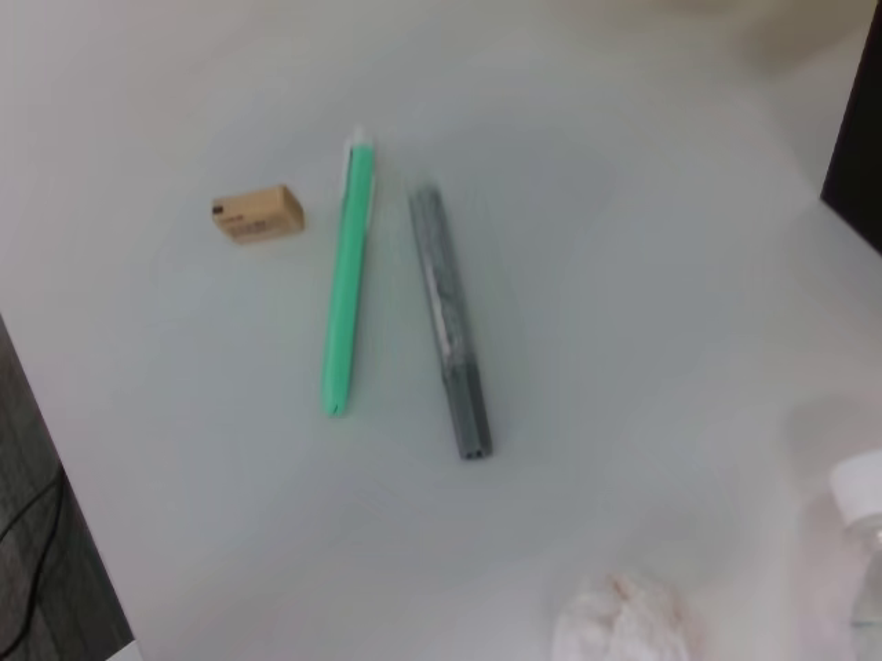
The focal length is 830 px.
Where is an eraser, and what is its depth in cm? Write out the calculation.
Location: (258, 212)
Opposite edges: (216, 225), (301, 206)
Size in the image = sqrt((301 - 216)^2 + (225 - 206)^2) = 87 px
Physical size ≈ 3.6 cm
Depth = focal length * physical size / size in the image = 830 * 3.6 / 87 = 34.3 cm
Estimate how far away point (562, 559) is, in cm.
27.9
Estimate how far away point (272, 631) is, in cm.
29.4
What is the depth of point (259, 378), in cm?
33.5
